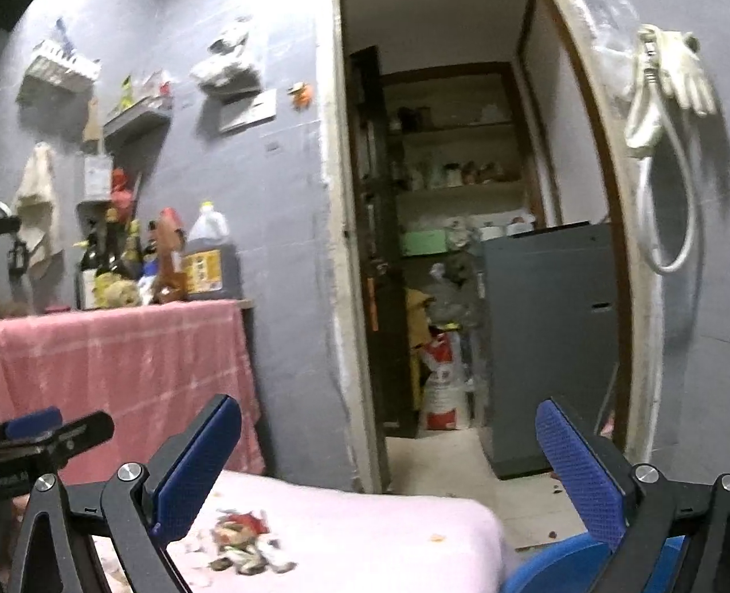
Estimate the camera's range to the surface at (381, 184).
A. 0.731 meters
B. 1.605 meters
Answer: B.
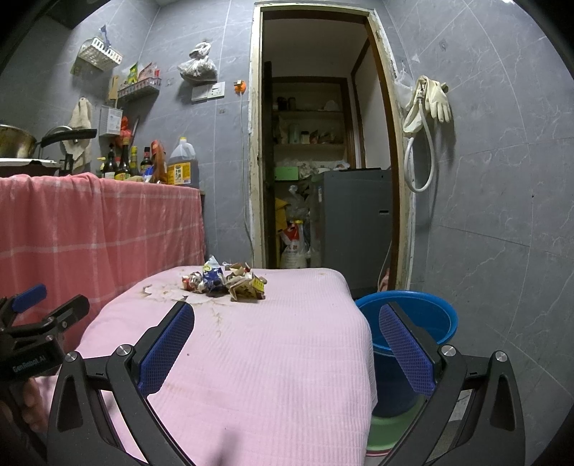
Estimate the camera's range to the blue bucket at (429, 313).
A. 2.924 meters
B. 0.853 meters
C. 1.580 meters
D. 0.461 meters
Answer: D.
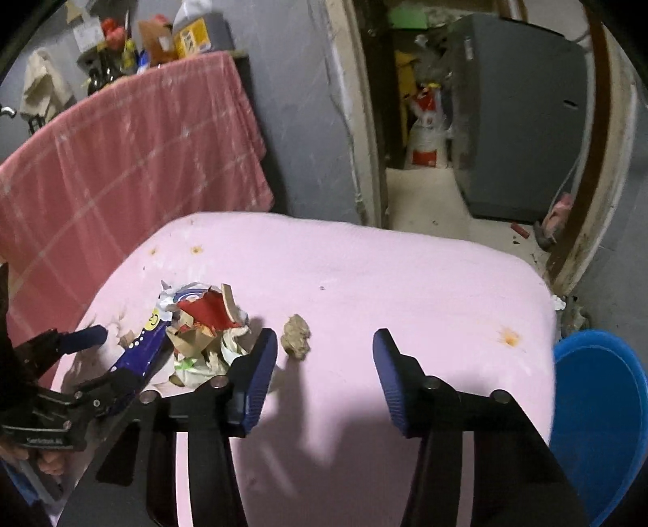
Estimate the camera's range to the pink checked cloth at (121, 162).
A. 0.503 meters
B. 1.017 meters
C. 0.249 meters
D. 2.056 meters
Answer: C.
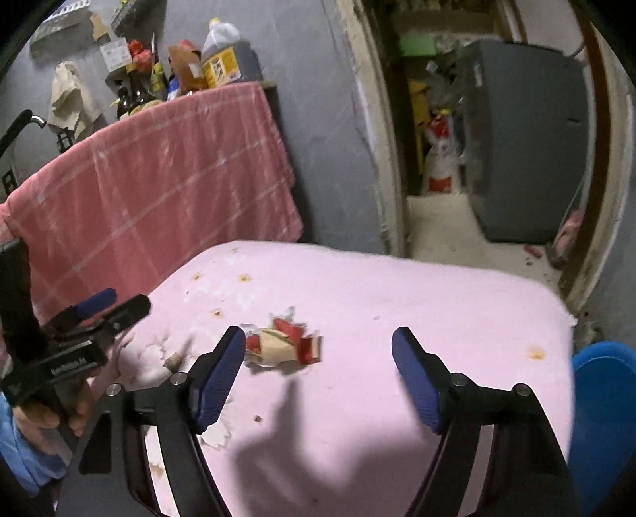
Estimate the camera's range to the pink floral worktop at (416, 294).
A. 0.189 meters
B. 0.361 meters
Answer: A.
